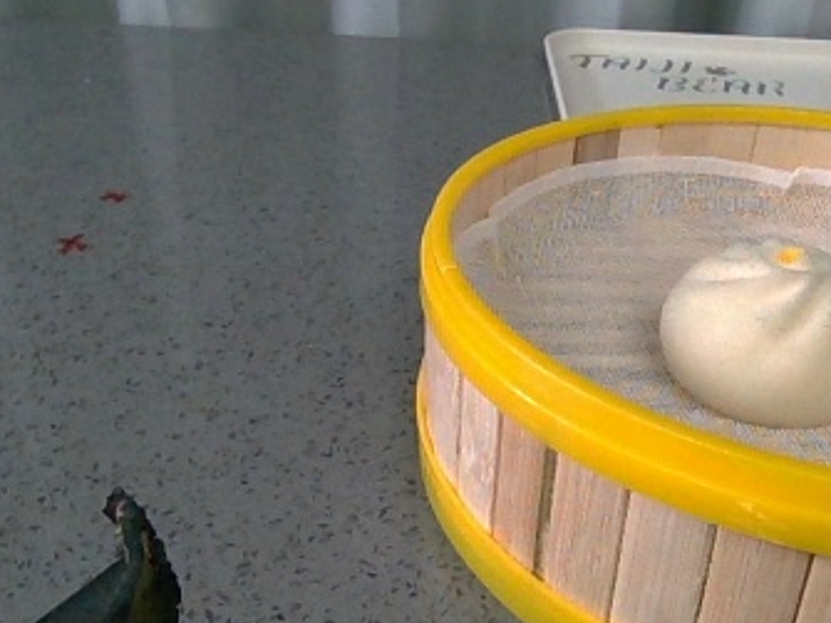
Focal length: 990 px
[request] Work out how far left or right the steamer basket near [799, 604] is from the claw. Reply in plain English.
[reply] 4.9 cm right, more or less.
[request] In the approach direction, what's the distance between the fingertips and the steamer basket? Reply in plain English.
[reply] The steamer basket: 6.1 cm.
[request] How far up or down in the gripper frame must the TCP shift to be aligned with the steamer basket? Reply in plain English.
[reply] Move 6.1 cm down.
